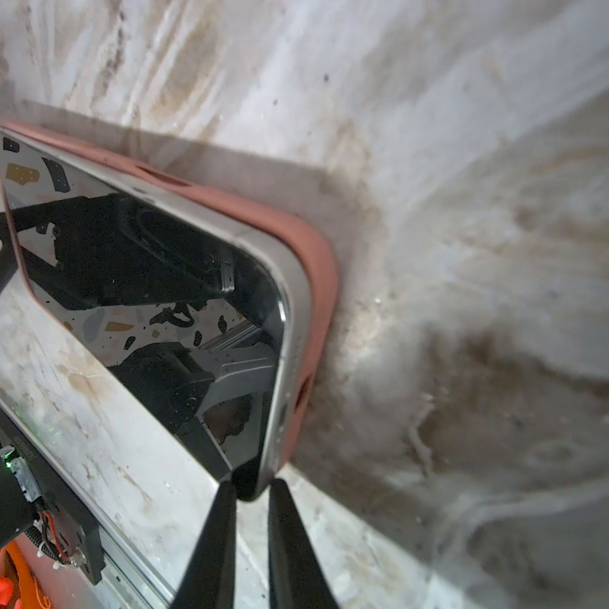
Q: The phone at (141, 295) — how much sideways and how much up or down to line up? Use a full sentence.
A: To line the gripper up with the phone at (141, 295), it should move 3.1 centimeters left and 4.5 centimeters up.
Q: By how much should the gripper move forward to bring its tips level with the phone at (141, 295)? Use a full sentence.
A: Ignoring sideways offset, the phone at (141, 295) is ahead of the fingertips along the gripper's pointing direction by 2.7 centimeters.
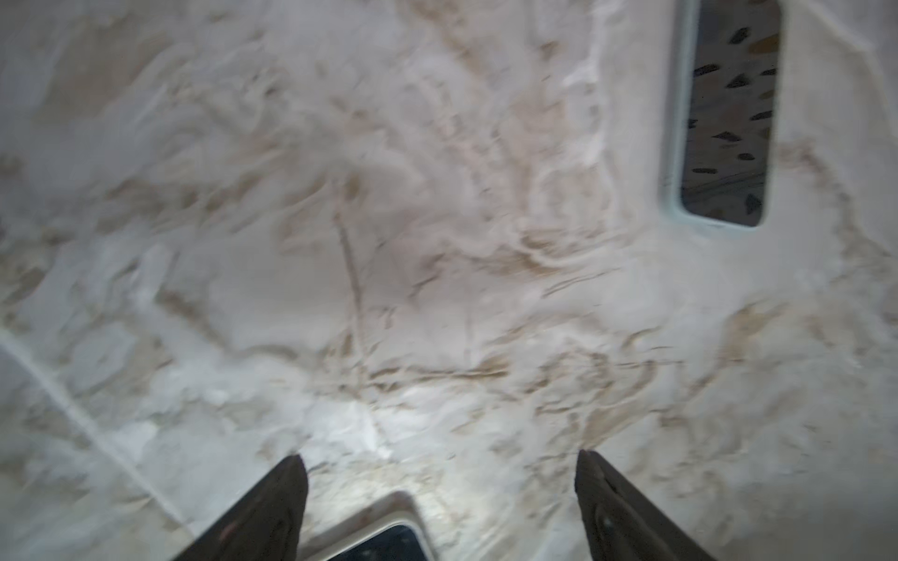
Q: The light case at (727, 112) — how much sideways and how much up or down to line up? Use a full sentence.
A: To line the gripper up with the light case at (727, 112), it should move 18.6 centimeters right and 9.5 centimeters up.
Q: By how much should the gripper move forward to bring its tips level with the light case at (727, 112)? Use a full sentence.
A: Ignoring sideways offset, the light case at (727, 112) is ahead of the fingertips along the gripper's pointing direction by 16.7 centimeters.
